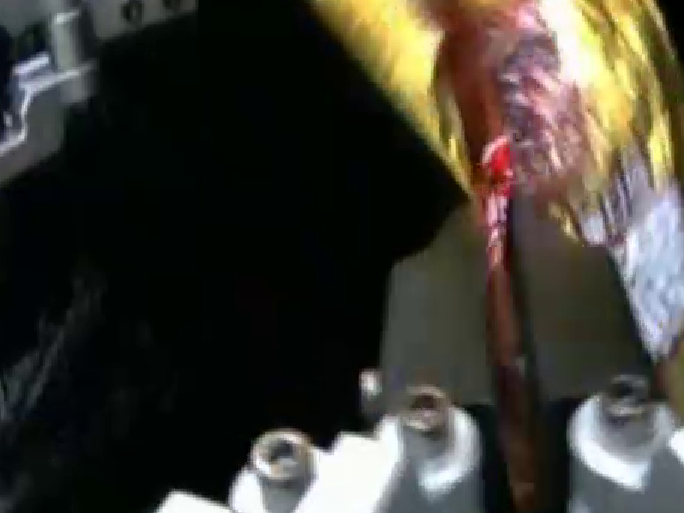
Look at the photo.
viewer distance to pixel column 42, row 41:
19.0cm
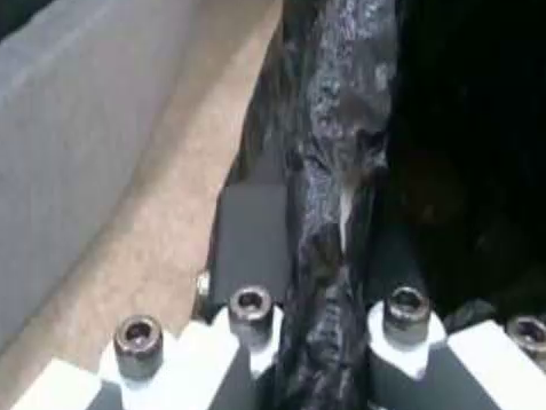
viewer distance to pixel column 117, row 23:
56.4cm
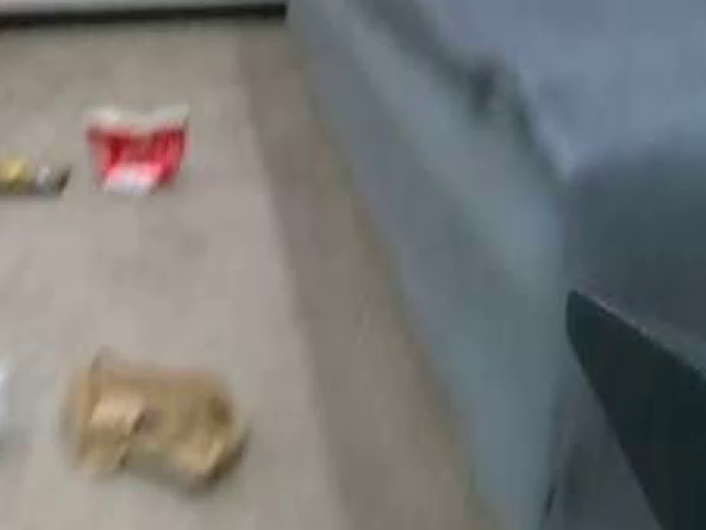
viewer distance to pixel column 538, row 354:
53.7cm
